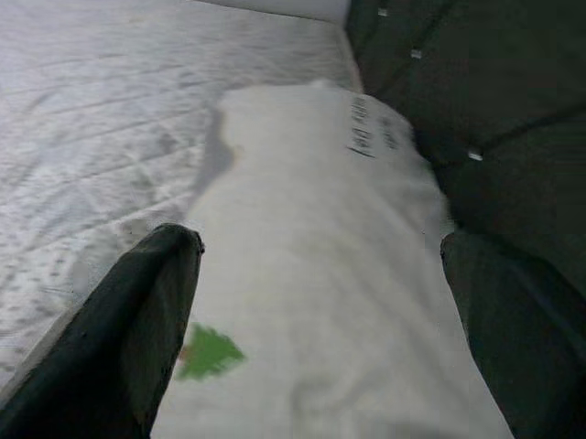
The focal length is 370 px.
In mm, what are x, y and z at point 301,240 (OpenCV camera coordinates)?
(7, 21, 319)

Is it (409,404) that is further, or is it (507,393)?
(409,404)

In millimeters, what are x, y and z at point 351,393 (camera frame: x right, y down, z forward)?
(38, 119, 250)

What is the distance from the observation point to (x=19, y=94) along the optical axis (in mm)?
696

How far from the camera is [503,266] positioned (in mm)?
76

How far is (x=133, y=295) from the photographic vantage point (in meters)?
0.064

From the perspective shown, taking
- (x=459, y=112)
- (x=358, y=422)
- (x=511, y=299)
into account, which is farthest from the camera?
(x=459, y=112)

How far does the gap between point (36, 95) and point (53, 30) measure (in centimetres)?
31.6

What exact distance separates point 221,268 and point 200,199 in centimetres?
10.1

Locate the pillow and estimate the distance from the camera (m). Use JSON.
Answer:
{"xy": [311, 275], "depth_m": 0.298}

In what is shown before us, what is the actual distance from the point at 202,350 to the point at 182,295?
20.6 cm

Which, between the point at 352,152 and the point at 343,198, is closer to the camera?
the point at 343,198

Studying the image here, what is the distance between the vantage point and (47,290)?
0.430 metres

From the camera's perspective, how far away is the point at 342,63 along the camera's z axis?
102.1 centimetres

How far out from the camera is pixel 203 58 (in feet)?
3.028

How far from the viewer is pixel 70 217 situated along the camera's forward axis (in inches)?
20.06

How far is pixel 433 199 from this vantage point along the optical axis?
41.3 centimetres

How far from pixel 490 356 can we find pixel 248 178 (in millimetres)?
323
